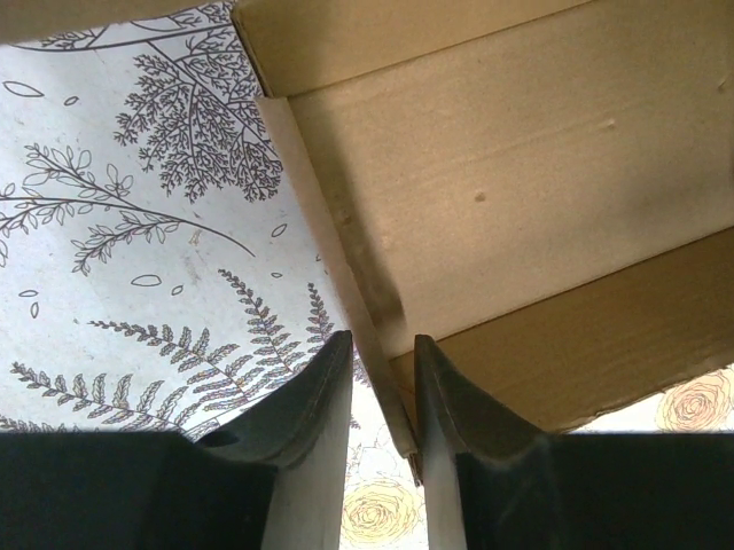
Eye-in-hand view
more remote of pixel 436,331 and pixel 4,434: Pixel 436,331
depth to pixel 585,203: 6 inches
pixel 586,71 observed depth: 6 inches
pixel 436,331 distance from pixel 80,356: 5 inches
pixel 80,356 camera range: 6 inches
